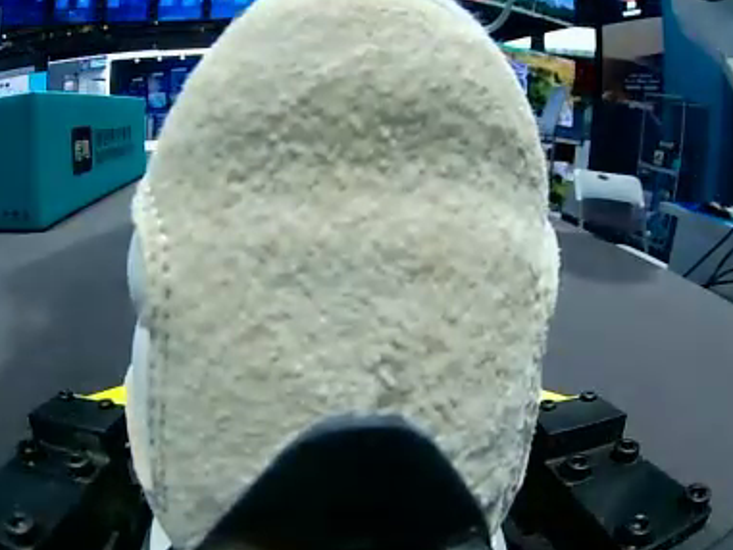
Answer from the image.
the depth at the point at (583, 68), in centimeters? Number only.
314.1
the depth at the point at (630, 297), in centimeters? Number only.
26.0
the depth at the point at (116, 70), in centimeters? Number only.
424.6
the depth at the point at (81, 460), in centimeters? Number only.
5.5
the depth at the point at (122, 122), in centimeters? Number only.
49.0
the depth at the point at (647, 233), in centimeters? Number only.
173.9
